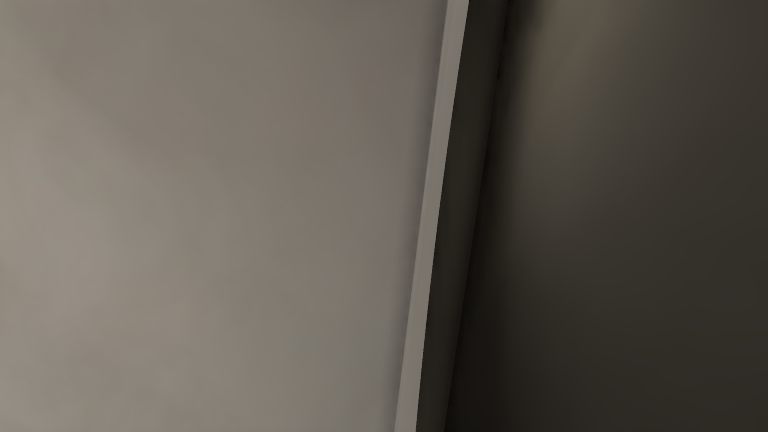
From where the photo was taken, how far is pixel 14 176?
0.693m

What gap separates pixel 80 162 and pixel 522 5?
88.1 cm

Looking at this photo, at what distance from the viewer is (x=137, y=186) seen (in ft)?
2.157

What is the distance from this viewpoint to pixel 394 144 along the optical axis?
1.896ft

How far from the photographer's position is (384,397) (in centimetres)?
64.8

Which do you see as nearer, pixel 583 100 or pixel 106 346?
pixel 583 100

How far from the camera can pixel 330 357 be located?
652 millimetres

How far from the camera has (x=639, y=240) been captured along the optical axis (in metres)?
0.145

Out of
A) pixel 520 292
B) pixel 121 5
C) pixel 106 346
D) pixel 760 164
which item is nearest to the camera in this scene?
pixel 760 164

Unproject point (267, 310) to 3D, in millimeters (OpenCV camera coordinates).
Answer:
(-243, 197, 657)

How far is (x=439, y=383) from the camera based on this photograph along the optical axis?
0.629m

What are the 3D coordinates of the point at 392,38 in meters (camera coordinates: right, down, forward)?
(0.015, -0.312, 0.554)

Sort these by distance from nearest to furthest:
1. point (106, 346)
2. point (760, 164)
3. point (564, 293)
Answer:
point (760, 164), point (564, 293), point (106, 346)

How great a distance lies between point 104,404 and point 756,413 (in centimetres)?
108.2

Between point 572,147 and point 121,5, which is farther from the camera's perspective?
point 121,5

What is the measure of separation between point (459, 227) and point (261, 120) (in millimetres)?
428

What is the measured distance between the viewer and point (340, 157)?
1.949 ft

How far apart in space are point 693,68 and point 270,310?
69.0 cm

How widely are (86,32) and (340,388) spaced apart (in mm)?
883

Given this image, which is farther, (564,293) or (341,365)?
(341,365)

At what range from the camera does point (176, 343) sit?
2.285 ft

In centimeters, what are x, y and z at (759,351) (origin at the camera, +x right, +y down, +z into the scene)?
(10.8, 3.9, 9.1)

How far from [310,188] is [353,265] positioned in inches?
6.77
